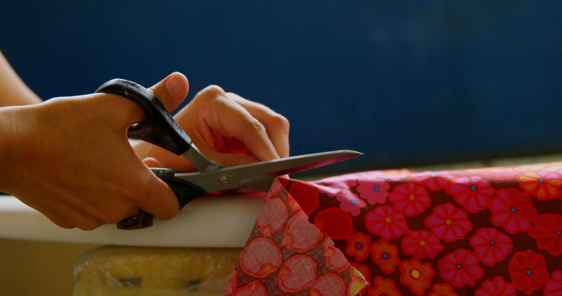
The photo places the scissors blade at column 264, row 170 at a depth of 50.0 cm.
Judging by eye, the scissors are 52.2 cm from the camera.
The distance from the camera to point column 289, row 252 is 45.8 cm.
Point column 192, row 185 appears at a camera distance of 52.4 cm.
The distance from the camera to point column 380, row 191 is 48.2 cm.
Point column 516, row 204 lies at roughly 46.5 cm from the camera.
